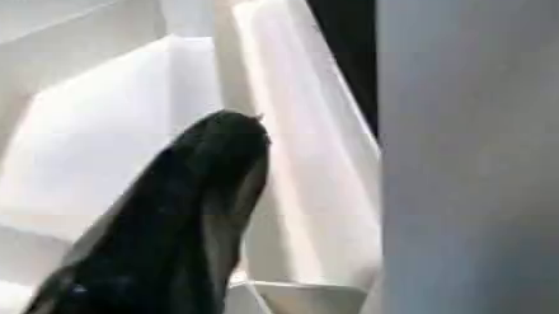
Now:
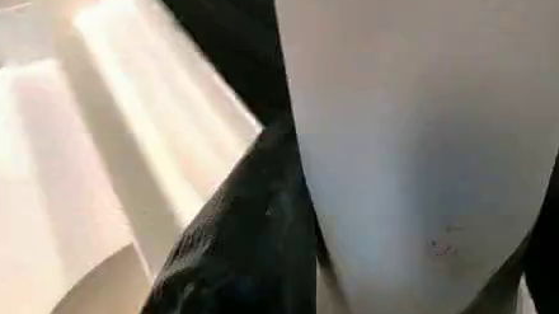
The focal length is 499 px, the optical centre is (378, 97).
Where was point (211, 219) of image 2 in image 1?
on the gripper
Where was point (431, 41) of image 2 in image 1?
out of view
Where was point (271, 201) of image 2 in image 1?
on the gripper
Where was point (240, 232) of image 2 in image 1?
on the gripper
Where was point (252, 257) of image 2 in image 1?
on the gripper
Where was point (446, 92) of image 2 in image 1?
out of view
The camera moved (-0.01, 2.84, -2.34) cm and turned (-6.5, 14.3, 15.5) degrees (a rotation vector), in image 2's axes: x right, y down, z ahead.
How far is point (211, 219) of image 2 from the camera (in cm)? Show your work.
Same point in image 1: it moves with the camera, so can't triangulate
Depth by eye ≈ 6.8 cm
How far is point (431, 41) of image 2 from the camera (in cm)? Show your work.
Same point in image 1: out of view, so can't triangulate
Depth by eye ≈ 5.1 cm
